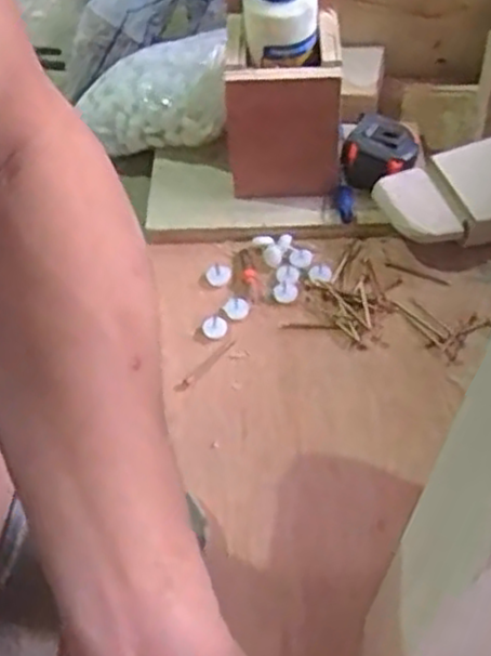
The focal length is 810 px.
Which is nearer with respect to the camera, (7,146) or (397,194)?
(7,146)

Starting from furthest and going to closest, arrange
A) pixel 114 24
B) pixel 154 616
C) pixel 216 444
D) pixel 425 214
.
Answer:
pixel 114 24
pixel 425 214
pixel 216 444
pixel 154 616

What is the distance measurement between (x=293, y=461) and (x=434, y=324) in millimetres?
165

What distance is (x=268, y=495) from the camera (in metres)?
0.591

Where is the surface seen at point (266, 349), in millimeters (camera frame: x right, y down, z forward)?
(17, 16, 663)

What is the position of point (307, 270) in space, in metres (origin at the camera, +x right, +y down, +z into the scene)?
(0.054, -0.051, 0.702)

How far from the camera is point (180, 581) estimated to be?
0.335 m

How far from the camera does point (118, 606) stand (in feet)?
1.077

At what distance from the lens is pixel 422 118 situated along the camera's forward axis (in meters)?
0.863

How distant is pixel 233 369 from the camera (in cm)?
65.5

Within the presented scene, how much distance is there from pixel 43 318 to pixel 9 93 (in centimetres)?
9.5

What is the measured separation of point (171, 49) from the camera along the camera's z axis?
798mm

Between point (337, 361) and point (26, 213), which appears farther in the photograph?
point (337, 361)

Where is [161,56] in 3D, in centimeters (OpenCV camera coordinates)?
(-8.5, -27.6, 79.6)

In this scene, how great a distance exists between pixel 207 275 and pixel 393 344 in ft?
0.561

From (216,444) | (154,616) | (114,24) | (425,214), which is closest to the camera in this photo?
(154,616)

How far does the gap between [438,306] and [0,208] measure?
0.423 m

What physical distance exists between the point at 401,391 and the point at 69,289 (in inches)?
13.91

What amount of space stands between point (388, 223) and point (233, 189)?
15.2cm

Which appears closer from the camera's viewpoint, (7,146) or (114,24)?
(7,146)

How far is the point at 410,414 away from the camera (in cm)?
61.7

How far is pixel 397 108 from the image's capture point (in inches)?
34.92

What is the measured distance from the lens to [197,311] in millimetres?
682
